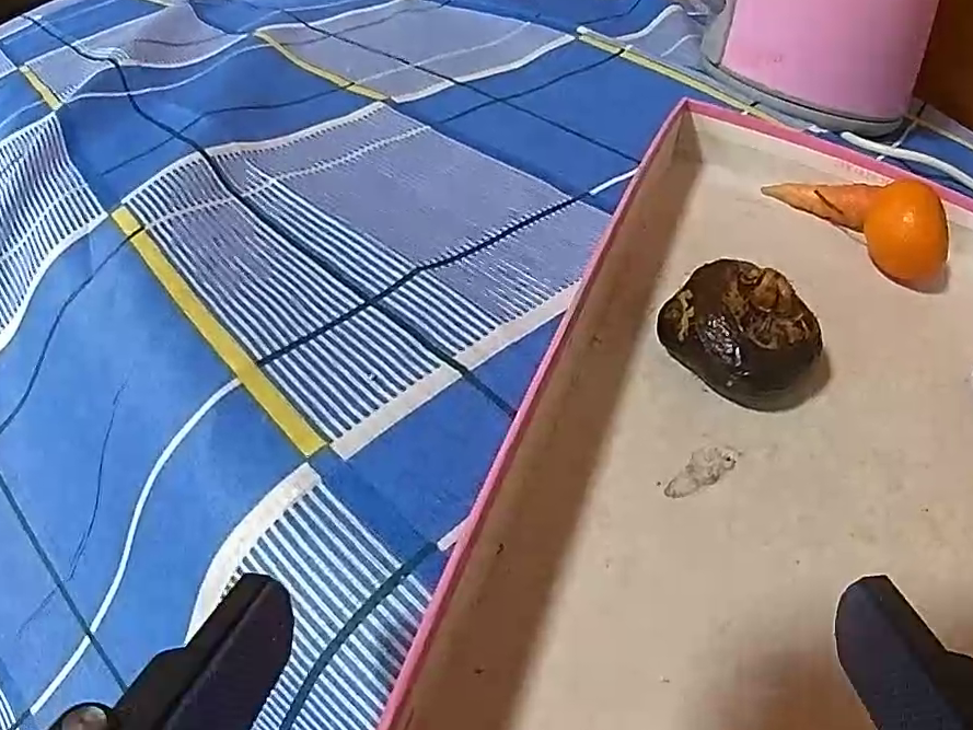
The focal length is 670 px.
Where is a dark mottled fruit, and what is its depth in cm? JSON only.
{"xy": [734, 324], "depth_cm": 18.4}
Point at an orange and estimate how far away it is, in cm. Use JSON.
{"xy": [905, 224], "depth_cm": 23.8}
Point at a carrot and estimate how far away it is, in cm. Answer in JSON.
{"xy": [844, 205], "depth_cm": 27.4}
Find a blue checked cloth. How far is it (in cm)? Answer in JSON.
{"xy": [273, 250], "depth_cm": 22.2}
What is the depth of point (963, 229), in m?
0.28
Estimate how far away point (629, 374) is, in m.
0.20
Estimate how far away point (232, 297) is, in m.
0.20
